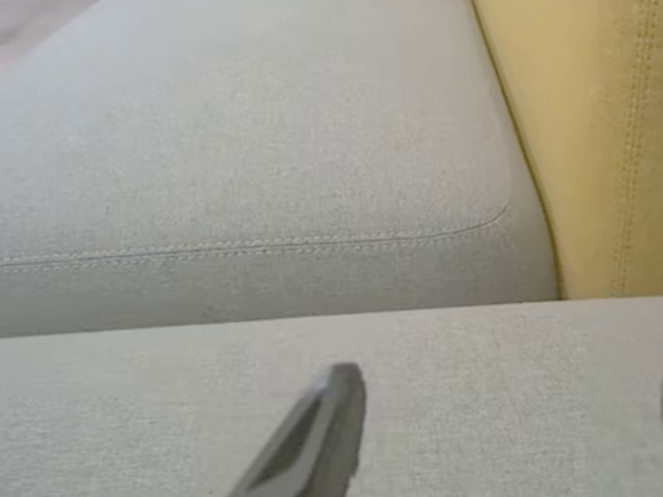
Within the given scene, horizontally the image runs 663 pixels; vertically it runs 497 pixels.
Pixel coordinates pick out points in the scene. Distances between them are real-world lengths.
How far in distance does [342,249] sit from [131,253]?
144 millimetres

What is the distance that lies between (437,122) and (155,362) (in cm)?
37.3

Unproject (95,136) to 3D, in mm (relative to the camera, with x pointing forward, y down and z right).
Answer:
(667, -88, -184)

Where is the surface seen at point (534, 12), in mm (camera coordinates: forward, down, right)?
(634, -202, 172)

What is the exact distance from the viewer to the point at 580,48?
47.9cm

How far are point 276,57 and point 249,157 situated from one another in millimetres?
222

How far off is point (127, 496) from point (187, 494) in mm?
22

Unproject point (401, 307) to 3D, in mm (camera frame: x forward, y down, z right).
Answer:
(536, 43, 50)

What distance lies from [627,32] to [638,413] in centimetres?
23.9

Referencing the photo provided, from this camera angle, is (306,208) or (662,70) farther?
(306,208)

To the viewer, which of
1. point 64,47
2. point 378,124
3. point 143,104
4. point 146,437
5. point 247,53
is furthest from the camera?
point 64,47

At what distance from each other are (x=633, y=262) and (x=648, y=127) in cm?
9.7

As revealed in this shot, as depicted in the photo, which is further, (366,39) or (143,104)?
(366,39)

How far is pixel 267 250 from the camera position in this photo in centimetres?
54.5

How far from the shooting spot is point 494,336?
36.0cm

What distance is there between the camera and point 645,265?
474 millimetres

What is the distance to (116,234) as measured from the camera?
567 millimetres

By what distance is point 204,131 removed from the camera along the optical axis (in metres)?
0.65

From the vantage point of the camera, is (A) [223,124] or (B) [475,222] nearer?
(B) [475,222]

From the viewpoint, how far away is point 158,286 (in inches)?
21.76

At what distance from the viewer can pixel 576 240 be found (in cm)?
52.9

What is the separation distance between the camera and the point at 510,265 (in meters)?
0.55

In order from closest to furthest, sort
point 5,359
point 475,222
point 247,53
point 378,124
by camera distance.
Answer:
point 5,359 → point 475,222 → point 378,124 → point 247,53
